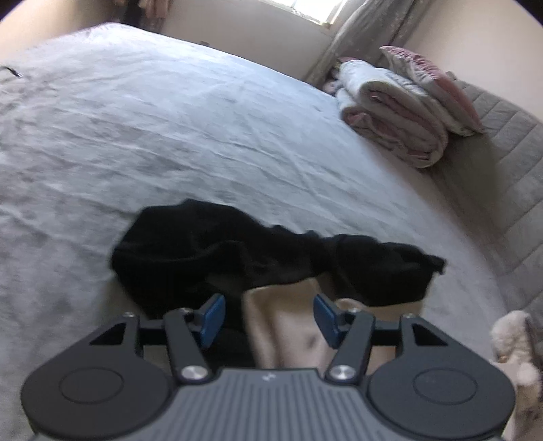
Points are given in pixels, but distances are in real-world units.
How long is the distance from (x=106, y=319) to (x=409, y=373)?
198 mm

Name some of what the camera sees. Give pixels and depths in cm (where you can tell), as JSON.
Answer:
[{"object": "black garment", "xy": [238, 251]}, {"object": "folded quilts", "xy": [394, 119], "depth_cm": 84.1}]

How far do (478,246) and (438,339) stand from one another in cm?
90.0

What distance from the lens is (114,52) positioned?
0.562 m

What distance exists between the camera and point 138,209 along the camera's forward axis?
0.242 m

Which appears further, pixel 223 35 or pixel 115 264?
pixel 223 35

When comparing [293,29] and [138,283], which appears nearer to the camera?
[138,283]

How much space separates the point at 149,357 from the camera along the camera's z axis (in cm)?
15.5

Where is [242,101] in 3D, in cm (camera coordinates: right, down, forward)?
(-6.5, -35.4, 58.4)

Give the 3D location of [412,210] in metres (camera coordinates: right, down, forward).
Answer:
(0.376, -0.074, 0.584)

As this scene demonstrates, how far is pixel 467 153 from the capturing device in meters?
0.833

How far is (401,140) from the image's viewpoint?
2.948 ft

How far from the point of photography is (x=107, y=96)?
362 mm

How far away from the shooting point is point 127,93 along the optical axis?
399mm

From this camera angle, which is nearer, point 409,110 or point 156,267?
point 156,267

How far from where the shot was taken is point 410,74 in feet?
2.838

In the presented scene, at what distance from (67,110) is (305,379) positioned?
1.615 feet

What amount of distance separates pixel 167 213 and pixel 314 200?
10.20 inches
